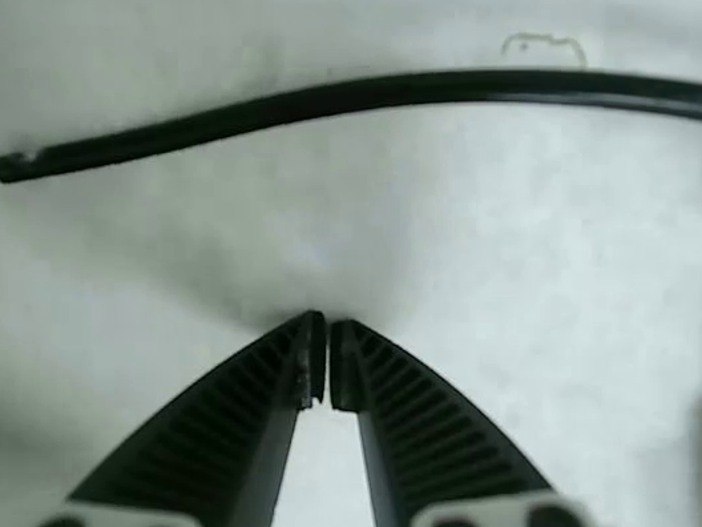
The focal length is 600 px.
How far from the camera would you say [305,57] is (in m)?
0.109

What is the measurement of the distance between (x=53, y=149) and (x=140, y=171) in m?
0.017

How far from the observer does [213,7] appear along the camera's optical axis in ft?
0.348

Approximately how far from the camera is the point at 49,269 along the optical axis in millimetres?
131

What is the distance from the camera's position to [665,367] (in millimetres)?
139

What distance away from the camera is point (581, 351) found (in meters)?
0.139

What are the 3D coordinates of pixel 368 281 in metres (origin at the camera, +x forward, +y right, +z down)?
(0.132, 0.004, 0.004)

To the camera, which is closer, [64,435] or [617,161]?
[617,161]

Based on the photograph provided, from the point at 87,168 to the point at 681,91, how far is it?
11.1 centimetres

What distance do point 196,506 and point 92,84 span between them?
0.078 metres

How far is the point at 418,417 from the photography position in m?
0.100

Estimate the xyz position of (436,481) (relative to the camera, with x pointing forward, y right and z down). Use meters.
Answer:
(0.088, 0.012, 0.031)

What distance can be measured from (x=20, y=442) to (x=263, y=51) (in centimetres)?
11.8

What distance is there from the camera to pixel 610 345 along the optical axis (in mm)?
137

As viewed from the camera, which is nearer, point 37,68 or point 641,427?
point 37,68

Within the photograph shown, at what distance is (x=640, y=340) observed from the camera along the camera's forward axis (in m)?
0.136

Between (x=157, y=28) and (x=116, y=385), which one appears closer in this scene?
(x=157, y=28)

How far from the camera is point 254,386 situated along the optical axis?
0.351ft

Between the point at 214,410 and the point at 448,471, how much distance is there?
39 millimetres

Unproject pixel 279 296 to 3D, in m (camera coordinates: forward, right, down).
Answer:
(0.133, -0.016, 0.007)

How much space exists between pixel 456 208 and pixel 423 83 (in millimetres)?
27
